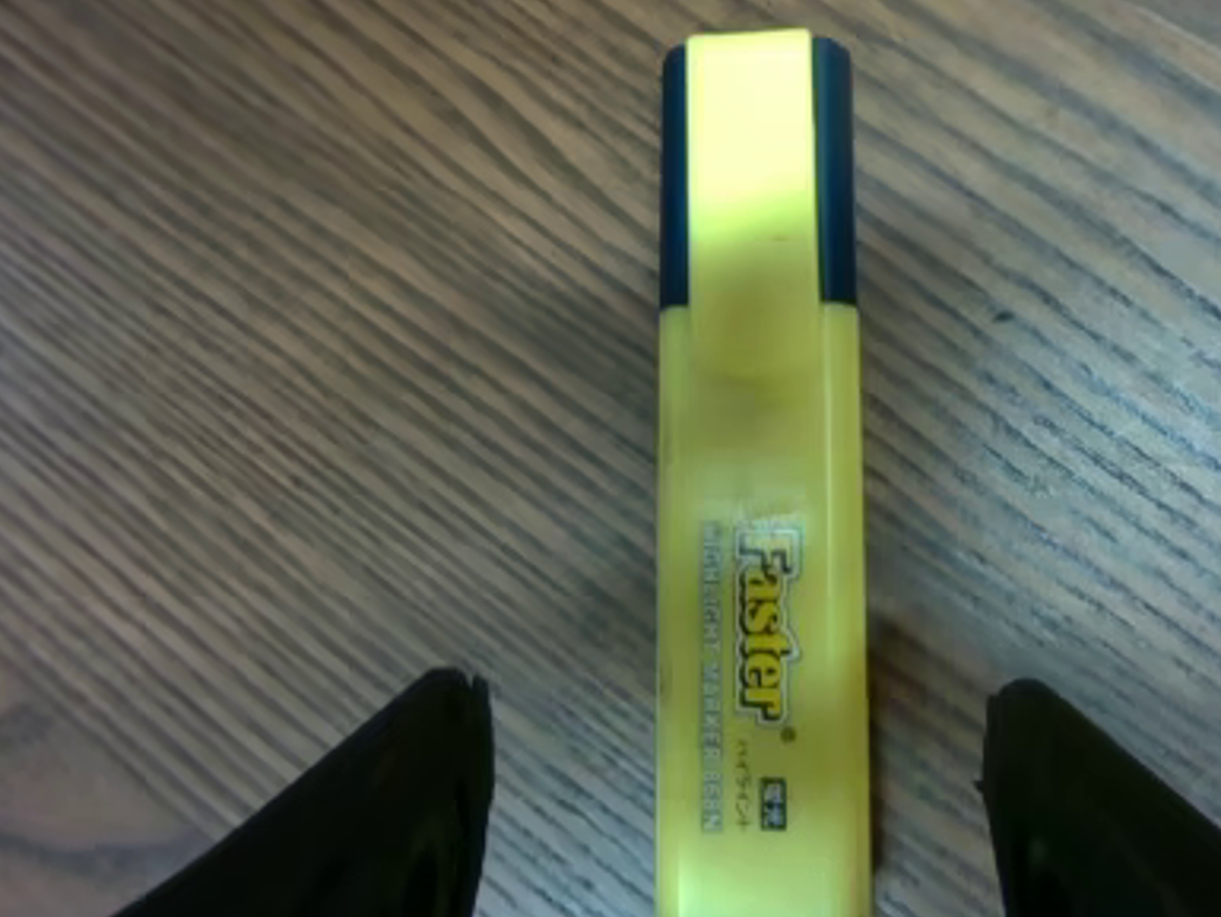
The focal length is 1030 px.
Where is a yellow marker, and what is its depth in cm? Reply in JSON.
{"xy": [759, 388], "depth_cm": 11.8}
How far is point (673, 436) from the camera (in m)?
0.119
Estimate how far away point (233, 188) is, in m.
0.148
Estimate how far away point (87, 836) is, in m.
0.142
